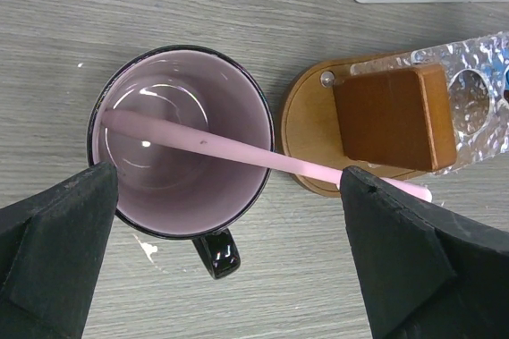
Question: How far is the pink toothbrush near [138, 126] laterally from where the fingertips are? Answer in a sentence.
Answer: The side-to-side move that centers the gripper on the pink toothbrush near [138, 126] is 1.8 inches left.

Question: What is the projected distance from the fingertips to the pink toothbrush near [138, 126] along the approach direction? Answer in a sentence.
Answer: Looking down the gripper's axis, the fingertips are behind the pink toothbrush near [138, 126] by 1.7 inches.

